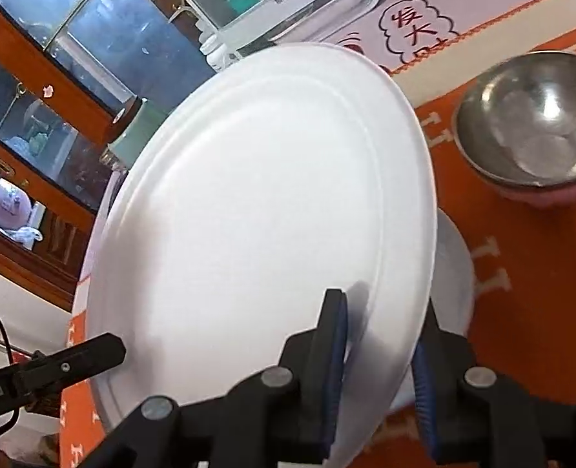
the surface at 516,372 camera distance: 7.9 inches
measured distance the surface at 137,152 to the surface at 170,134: 15.8 inches
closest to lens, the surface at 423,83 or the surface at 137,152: the surface at 423,83
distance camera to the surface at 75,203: 40.6 inches
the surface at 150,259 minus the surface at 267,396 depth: 4.5 inches
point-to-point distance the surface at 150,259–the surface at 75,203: 40.1 inches
